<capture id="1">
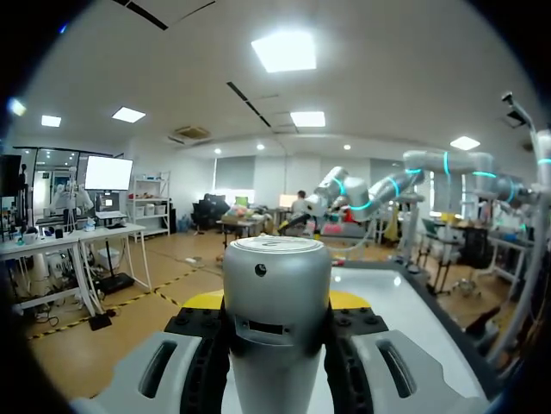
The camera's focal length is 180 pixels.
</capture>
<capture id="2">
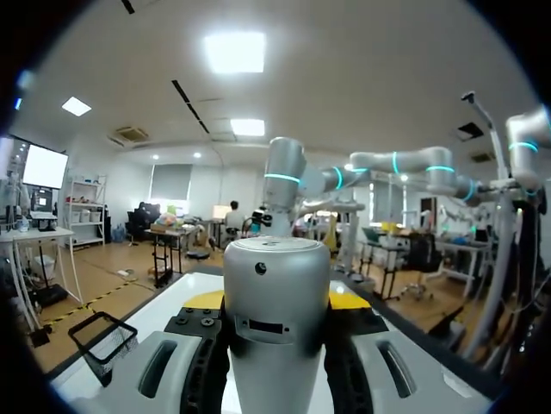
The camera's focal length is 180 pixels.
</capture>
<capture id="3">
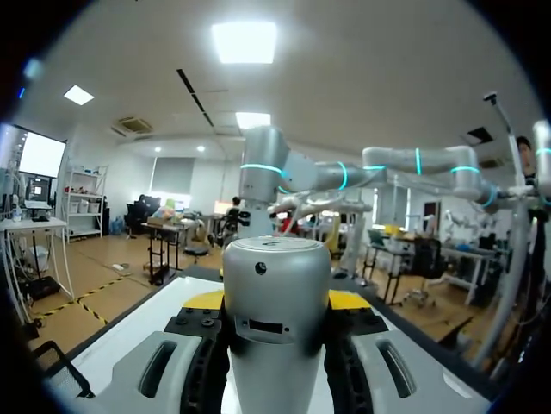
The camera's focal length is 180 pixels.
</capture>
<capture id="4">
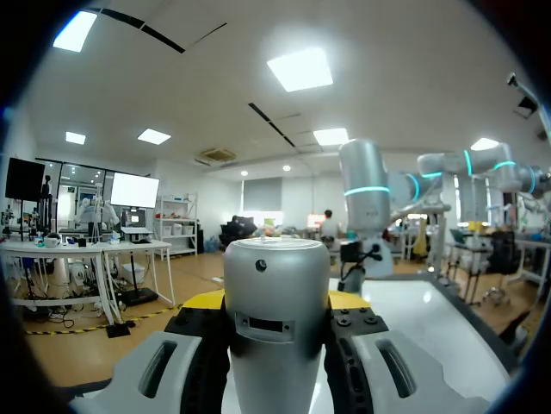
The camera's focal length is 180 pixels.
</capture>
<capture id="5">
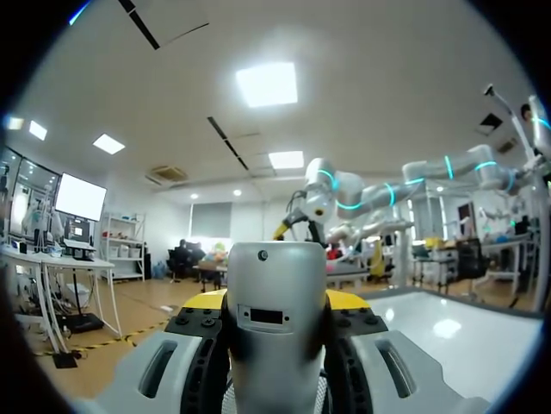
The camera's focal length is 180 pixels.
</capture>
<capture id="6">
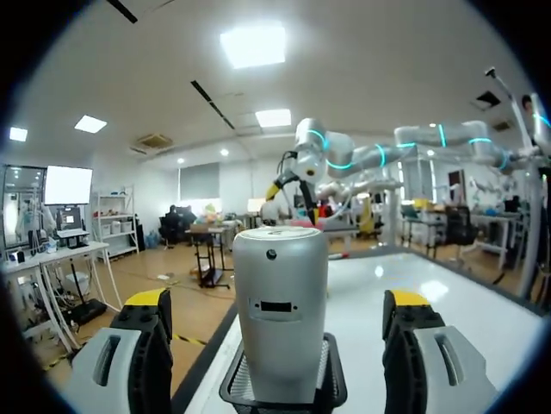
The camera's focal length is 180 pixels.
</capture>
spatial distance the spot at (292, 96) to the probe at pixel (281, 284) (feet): 10
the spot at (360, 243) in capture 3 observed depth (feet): 7
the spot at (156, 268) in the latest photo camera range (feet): 8
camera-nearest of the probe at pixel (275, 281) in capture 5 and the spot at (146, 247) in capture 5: probe at pixel (275, 281) in capture 5
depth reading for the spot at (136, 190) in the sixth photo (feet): 13
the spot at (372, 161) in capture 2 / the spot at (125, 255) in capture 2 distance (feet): 14
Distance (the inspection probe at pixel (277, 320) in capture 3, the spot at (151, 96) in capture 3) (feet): 11
